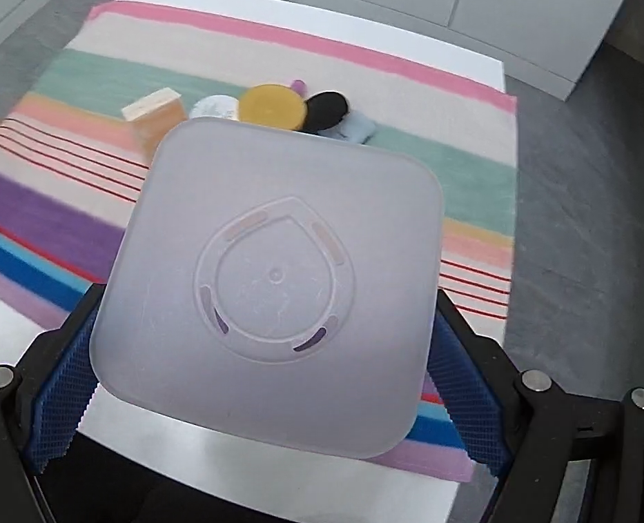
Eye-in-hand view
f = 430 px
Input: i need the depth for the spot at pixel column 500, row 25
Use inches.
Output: 39.4
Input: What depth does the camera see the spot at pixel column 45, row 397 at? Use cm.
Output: 6.7
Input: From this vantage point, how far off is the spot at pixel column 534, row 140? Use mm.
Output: 1060
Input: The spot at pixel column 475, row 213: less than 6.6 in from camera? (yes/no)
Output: no
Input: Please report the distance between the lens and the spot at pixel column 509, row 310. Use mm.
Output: 871
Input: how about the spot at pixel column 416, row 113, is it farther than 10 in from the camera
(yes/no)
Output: yes
